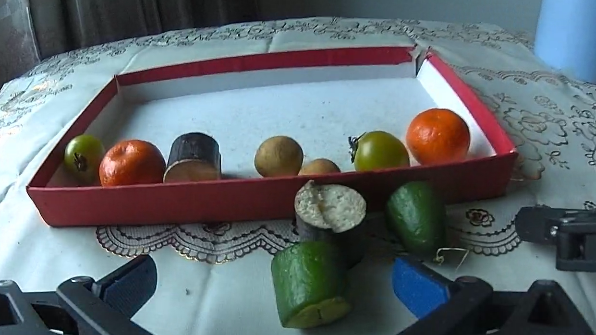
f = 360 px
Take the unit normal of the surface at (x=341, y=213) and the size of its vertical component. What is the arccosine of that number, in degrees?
1 degree.
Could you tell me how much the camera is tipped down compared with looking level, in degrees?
37 degrees.
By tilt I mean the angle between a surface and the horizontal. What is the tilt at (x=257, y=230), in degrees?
0 degrees.
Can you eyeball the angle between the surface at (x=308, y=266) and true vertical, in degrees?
80 degrees.
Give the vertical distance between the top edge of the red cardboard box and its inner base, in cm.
3.2 centimetres.
